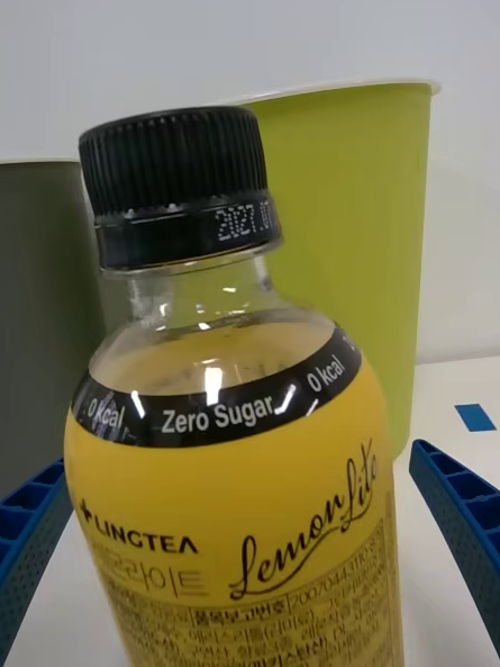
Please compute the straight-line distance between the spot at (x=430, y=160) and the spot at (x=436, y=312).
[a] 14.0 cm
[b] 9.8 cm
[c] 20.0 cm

a

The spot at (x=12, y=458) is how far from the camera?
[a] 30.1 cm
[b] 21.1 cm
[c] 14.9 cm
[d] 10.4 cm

a

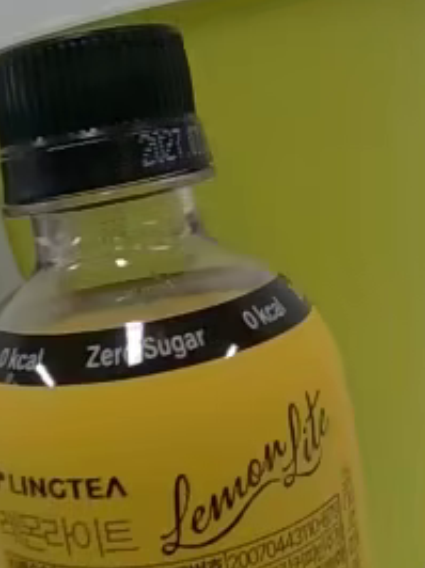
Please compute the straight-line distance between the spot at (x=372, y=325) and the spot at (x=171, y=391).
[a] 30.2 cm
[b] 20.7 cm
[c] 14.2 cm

b

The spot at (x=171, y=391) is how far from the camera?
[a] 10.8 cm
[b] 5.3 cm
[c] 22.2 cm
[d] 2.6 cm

a

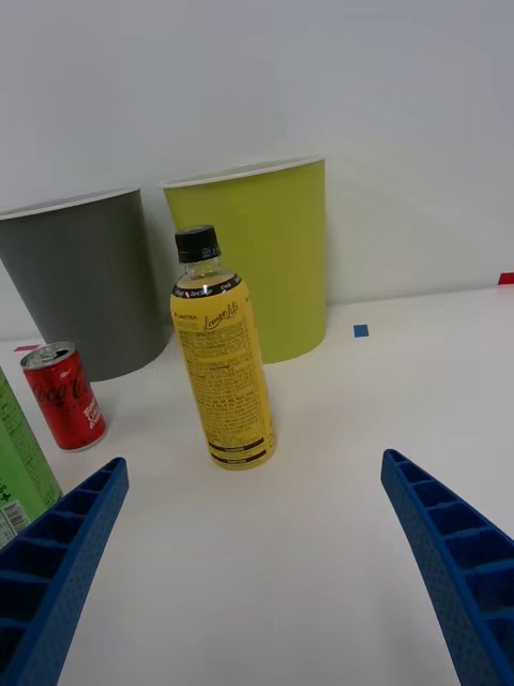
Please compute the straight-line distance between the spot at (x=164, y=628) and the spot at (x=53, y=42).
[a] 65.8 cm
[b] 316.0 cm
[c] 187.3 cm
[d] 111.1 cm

a

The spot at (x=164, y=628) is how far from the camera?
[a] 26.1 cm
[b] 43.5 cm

a

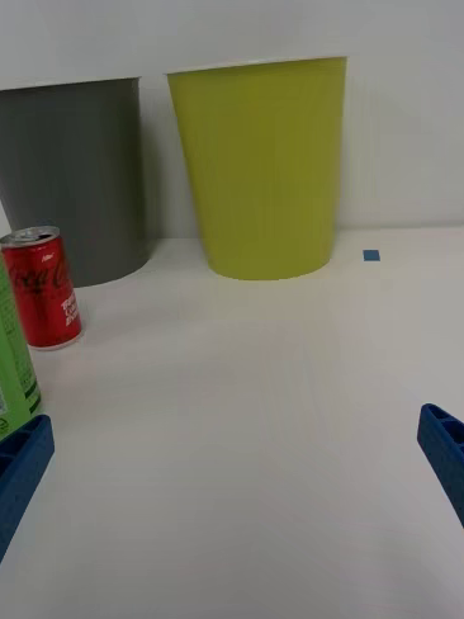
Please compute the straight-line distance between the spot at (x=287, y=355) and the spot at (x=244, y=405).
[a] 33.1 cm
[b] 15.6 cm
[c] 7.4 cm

c

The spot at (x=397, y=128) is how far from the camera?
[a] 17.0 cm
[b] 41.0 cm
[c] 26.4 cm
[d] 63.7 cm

d

